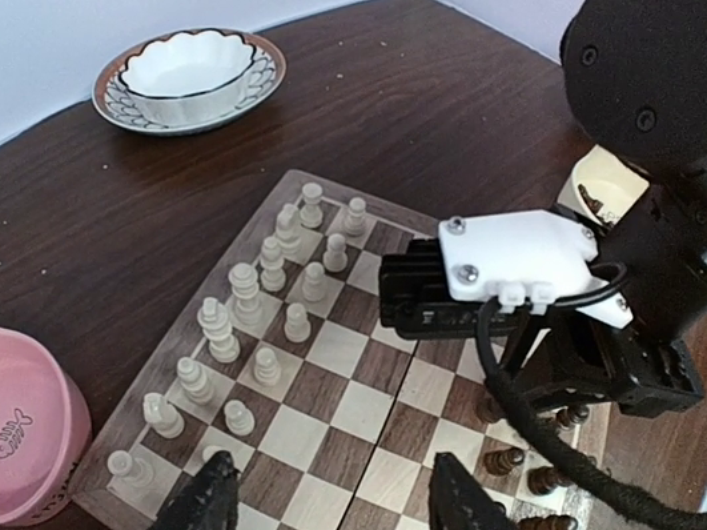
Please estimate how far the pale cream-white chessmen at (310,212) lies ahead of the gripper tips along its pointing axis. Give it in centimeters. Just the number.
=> 23.7
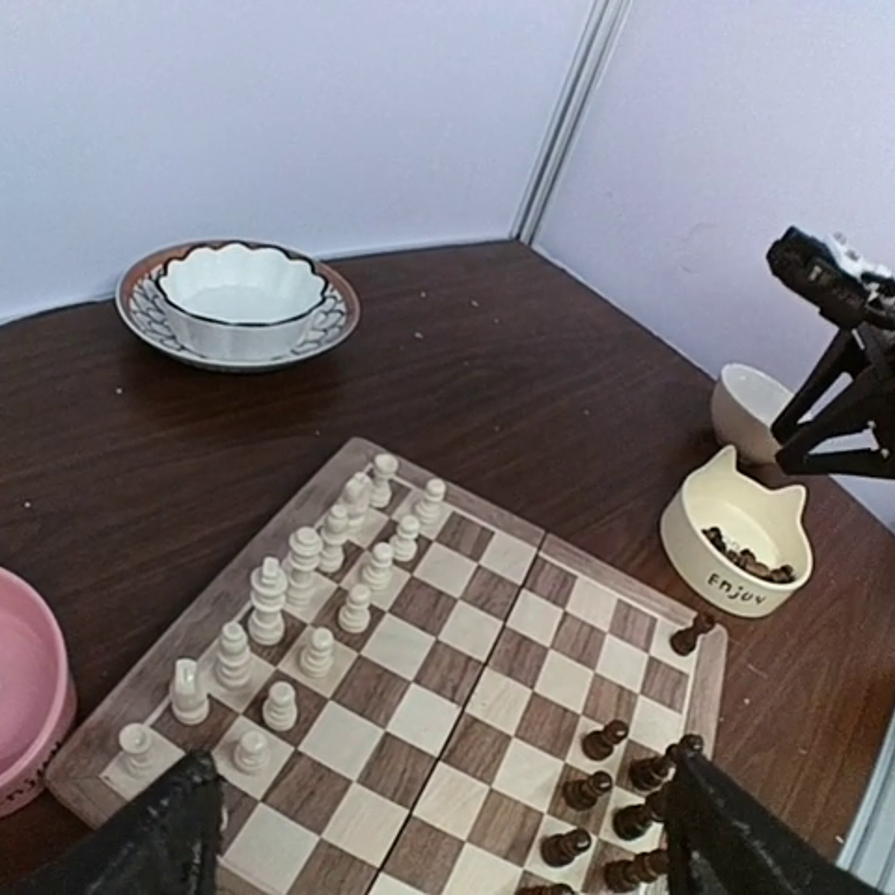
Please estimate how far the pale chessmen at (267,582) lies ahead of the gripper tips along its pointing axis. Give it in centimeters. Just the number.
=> 15.3
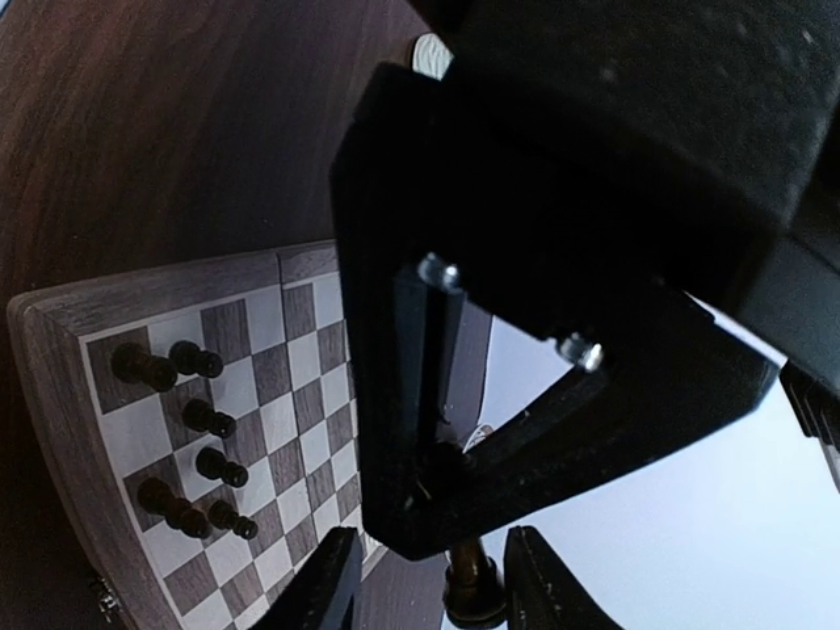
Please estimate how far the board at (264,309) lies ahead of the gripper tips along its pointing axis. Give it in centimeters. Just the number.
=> 14.8
